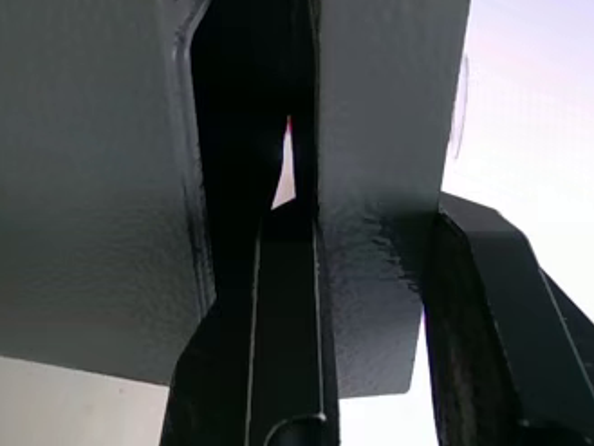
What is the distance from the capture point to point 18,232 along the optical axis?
0.091 meters

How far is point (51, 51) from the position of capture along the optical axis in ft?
0.238

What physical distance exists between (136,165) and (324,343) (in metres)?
0.031

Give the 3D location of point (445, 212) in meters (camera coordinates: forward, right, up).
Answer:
(0.085, 0.018, 0.001)

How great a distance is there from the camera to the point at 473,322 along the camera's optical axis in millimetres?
73

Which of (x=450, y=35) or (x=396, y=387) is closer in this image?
(x=450, y=35)

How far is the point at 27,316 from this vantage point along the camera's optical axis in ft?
0.336

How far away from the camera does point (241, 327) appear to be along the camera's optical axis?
0.233ft

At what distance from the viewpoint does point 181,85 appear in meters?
0.076

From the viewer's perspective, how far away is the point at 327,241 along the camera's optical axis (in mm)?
91

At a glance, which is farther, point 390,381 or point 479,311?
point 390,381

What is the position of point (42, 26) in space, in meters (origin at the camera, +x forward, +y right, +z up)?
(0.071, -0.027, 0.021)

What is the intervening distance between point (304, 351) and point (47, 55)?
1.61 inches

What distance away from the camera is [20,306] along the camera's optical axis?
0.101m

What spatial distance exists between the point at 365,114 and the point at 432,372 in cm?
3.2

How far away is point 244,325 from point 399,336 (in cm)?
3.6

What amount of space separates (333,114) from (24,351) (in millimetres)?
64

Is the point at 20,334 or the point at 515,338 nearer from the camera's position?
the point at 515,338

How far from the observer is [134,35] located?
0.071m

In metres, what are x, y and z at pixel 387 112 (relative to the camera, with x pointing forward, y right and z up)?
(0.078, 0.010, 0.012)
